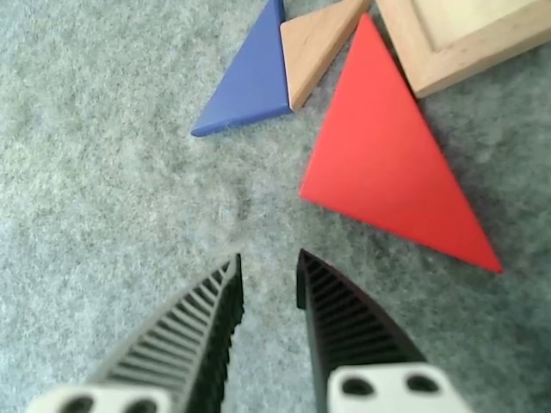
**Which is the more distant of the red triangle near 387,176 and the spot at 75,38? Format: JSON**
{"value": "spot at 75,38"}

**Which is the more distant of the spot at 24,324 and the dark blue triangle near 250,82? Format: JSON**
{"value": "spot at 24,324"}

**Which is the more distant of the spot at 230,224 and the spot at 113,69? Format: JSON**
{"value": "spot at 113,69"}

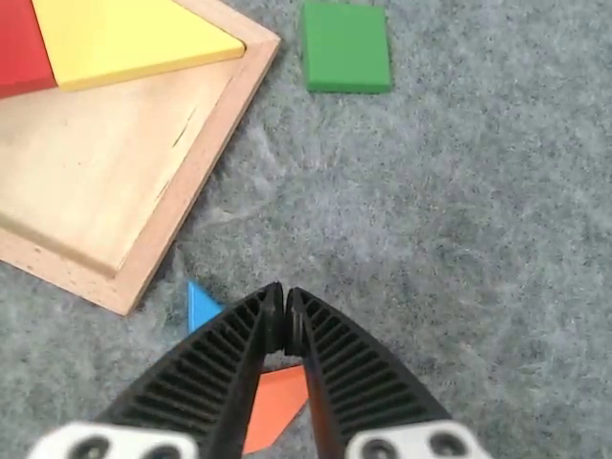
**Which is the more distant of the spot at 129,280 and the spot at 338,26? Format: JSON**
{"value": "spot at 338,26"}

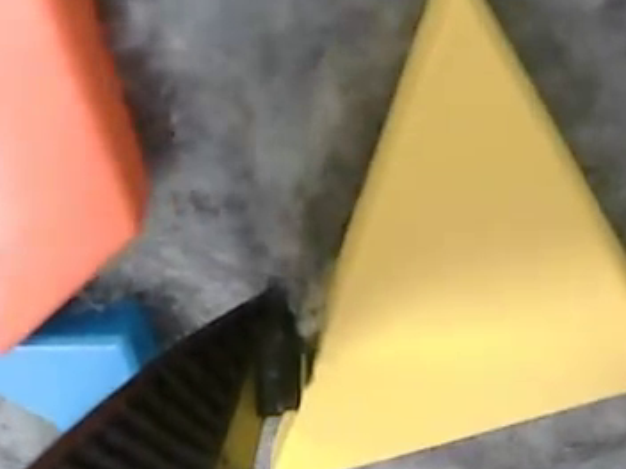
**Which is the more distant of the small blue triangle near 41,359 and the yellow triangle near 475,246? Format: JSON**
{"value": "small blue triangle"}

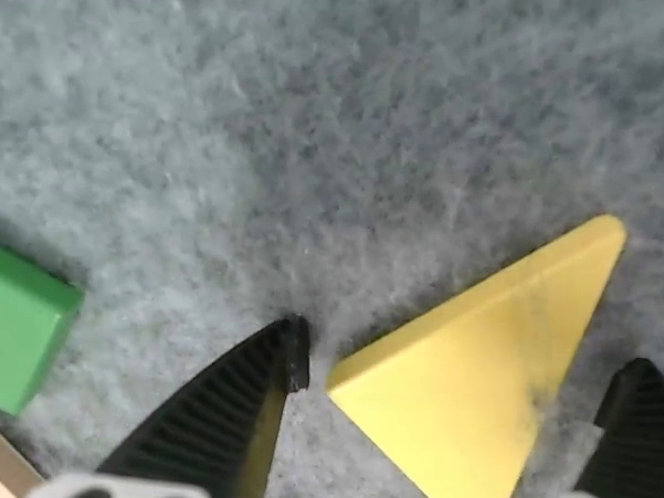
**Which is the more distant of the spot at 625,151 and the spot at 106,294? Format: JSON**
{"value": "spot at 106,294"}

